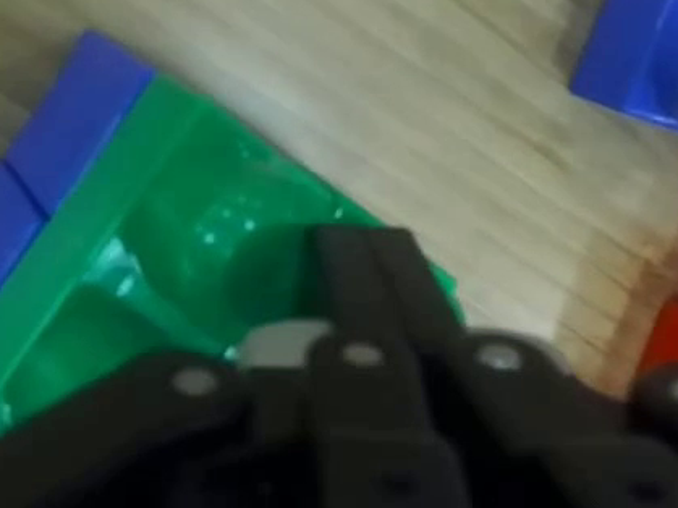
Could you figure out which of the point at (643, 502) and the point at (219, 62) is farther away? Answer in JSON. Answer: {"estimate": "point at (219, 62)"}
Is it the point at (334, 80) or the point at (141, 434) that's farther from the camera? Answer in JSON. Answer: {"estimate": "point at (334, 80)"}
depth of the point at (555, 18)
In mm, please. Answer in JSON. Answer: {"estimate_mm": 274}
How far away does the point at (615, 220) sit from the point where this was shot, in mm? Answer in JSON. Answer: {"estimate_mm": 304}
